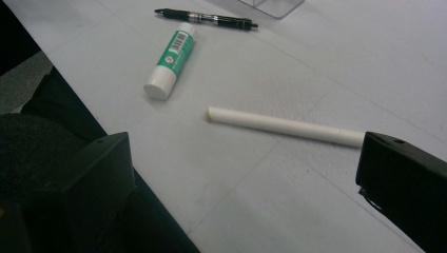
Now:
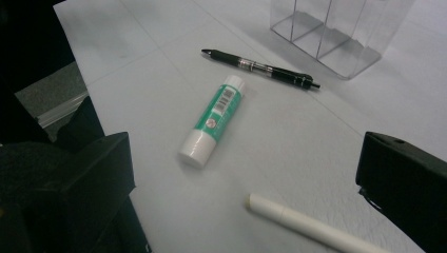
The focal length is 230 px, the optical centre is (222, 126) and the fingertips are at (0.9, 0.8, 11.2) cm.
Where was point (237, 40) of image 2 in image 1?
[186, 1]
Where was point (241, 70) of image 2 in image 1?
[191, 23]
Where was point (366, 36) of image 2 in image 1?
out of view
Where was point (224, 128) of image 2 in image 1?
[181, 66]
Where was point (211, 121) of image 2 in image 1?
[169, 58]
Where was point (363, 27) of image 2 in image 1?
out of view
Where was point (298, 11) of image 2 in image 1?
out of view
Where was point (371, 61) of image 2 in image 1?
[297, 4]
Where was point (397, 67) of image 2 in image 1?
[317, 7]
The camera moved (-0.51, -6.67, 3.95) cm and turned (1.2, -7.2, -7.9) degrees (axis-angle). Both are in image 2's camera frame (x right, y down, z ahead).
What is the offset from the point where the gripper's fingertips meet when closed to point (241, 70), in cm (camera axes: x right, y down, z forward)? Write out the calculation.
Same point in image 1: (191, 23)
Lens distortion: small
With the camera's turn undone = (191, 23) rotated by (-1.2, 7.2, 7.9) degrees = (234, 28)
Shift in y = 28 - 70 = -42 px
Pixels from centre = 28 - 126 = -98 px
Depth = (focal length × move down - pixels from centre × move ahead) / shift = (230 × (-6.67) - (-98) × 3.95) / (-42) = (-1534.1 - (-387.1)) / (-42) = -1147 / (-42) = 27.3 cm
Right of the camera = (x - centre x) × depth / focal length = (241 - 222) × 27.3 / 230 = 2.3 cm
Down from the camera = (y - centre y) × depth / focal length = (70 - 126) × 27.3 / 230 = -6.6 cm
From the fingertips = (right, down, depth) - fingertips = (2.3, -6.6, 27.3) - (0.9, 0.8, 11.2) = (1.4, -7.4, 16.1) cm
Between the fingers? no
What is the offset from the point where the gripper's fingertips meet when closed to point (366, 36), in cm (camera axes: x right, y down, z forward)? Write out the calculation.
Same point in image 1: out of view, so can't triangulate
Estimated depth ≈ 19.3 cm
Right of the camera ≈ 12.2 cm
Down from the camera ≈ -7.7 cm
From the fingertips = (right, down, depth) - fingertips = (12.2, -7.7, 19.3) - (0.9, 0.8, 11.2) = (11.3, -8.5, 8.1) cm
Between the fingers? no
